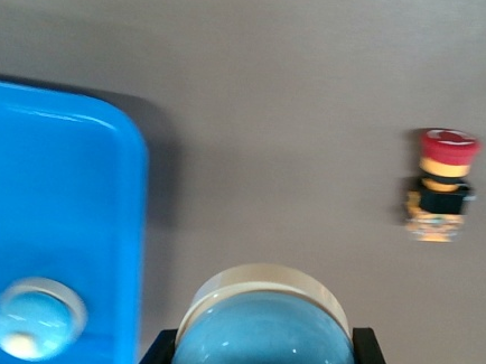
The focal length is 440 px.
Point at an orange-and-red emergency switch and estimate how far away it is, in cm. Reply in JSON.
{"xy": [438, 195], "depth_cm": 30.2}
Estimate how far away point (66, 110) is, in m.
0.27
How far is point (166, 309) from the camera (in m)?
0.37
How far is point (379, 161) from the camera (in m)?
0.32
